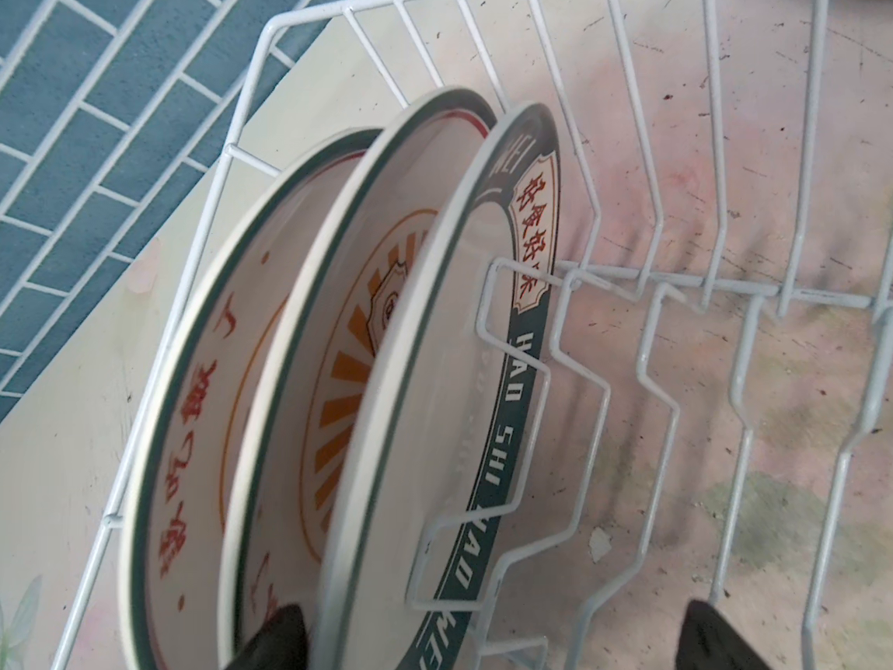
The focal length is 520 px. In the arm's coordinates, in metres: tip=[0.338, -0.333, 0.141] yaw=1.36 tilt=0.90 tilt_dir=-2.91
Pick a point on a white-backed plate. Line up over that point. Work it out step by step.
White-backed plate: at (298, 379)
Where the gripper would land: (644, 563)
Gap right in the picture ≈ -0.025 m
Gap up in the picture ≈ 0.041 m
Picture right, in the arm's axes = (cos(yaw), sin(yaw)) = (cos(1.36), sin(1.36)) = (0.209, 0.978)
Picture up, in the arm's axes = (-sin(yaw), cos(yaw)) = (-0.978, 0.209)
Move = gap right × picture right + gap up × picture up = -0.025 × (0.209, 0.978) + 0.041 × (-0.978, 0.209) = (-0.045, -0.016) m
Target = tip + move = (0.338, -0.333) + (-0.045, -0.016) = (0.293, -0.349) m
Length of the move = √((-0.045)² + (-0.016)²) = 0.048 m
Lined up before moving (within 0.02 m)? 0.048 ≥ 0.02, so no
